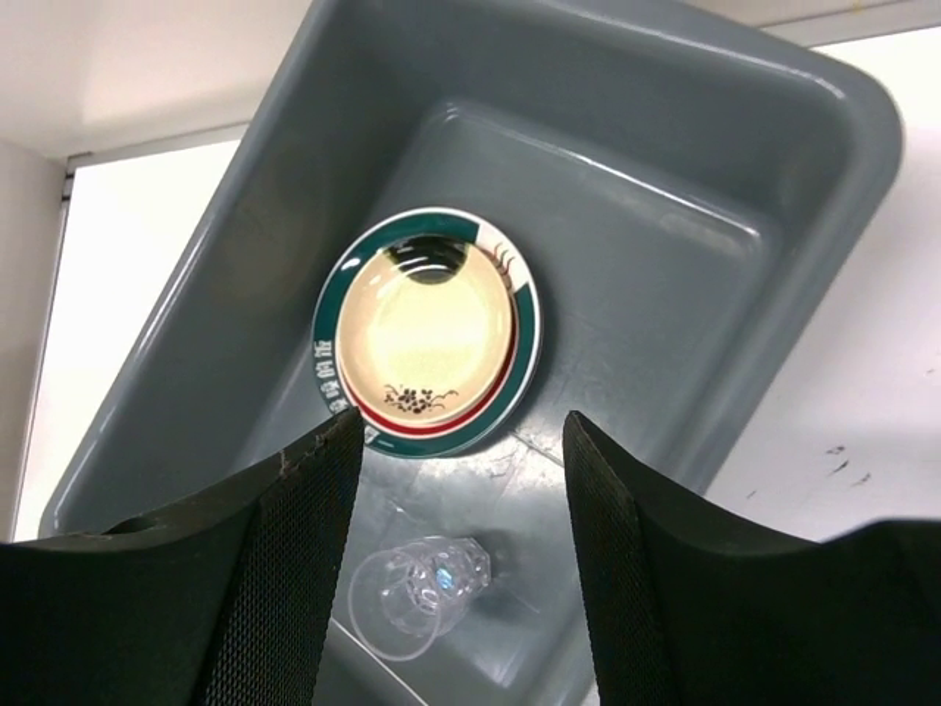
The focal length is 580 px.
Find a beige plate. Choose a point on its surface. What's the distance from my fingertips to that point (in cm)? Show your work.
Where the fingertips would meet: at (460, 423), depth ≈ 14.9 cm
Beige plate: at (422, 349), depth ≈ 46.9 cm
Ahead = object depth − fingertip depth = 46.9 − 14.9 = 32.0 cm
Right of the fingertips ≈ -4.4 cm
Down from the fingertips ≈ -1.9 cm
Total distance = √(ahead² + right² + down²) = √(32.0² + (-4.4)² + (-1.9)²) = 32.4 cm
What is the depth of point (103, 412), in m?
0.409
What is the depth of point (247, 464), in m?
0.523
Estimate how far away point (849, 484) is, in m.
0.360
